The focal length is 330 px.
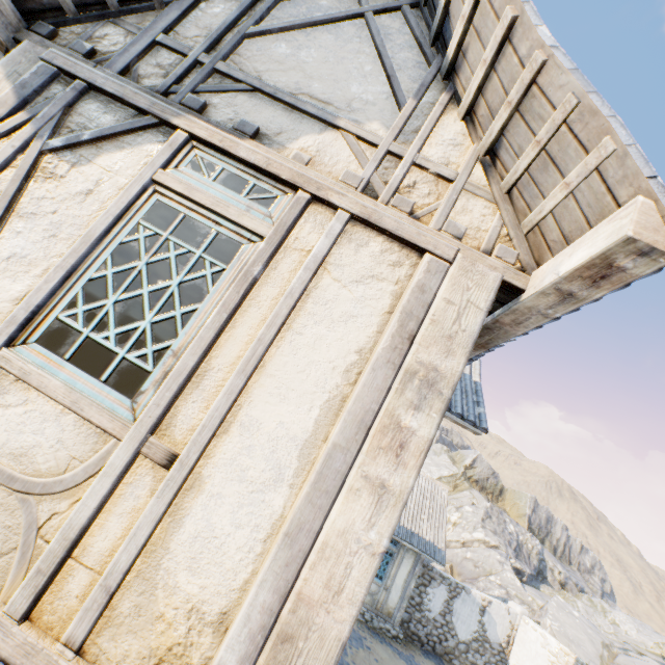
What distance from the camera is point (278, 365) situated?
6.48 ft

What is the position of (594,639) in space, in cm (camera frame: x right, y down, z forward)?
(1293, 1514, 1639)

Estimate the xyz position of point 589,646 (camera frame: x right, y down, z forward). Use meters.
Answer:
(12.21, 14.93, 15.79)

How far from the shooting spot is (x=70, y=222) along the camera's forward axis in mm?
2170

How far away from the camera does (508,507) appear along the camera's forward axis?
1399 inches

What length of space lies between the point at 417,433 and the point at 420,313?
72 centimetres

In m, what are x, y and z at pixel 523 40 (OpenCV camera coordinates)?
(1.19, -1.82, 2.07)

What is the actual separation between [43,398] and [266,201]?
1.78 m

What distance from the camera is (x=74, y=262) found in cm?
205

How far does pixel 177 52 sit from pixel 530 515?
140 ft

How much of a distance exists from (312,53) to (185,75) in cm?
108

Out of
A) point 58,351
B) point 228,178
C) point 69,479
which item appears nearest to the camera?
point 69,479

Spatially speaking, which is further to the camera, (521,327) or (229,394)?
(521,327)

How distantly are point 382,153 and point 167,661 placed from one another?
3.29m

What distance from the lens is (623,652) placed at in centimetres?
1811

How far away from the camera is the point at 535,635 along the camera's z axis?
1505cm

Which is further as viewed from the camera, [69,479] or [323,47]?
[323,47]

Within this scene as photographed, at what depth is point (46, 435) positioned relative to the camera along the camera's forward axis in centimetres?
180

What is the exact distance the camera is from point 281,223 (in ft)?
7.23

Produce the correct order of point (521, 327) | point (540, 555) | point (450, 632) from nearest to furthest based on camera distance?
point (521, 327) → point (450, 632) → point (540, 555)

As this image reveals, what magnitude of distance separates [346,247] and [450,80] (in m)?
1.92

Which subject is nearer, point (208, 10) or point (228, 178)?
point (228, 178)

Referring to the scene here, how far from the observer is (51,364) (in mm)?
1909
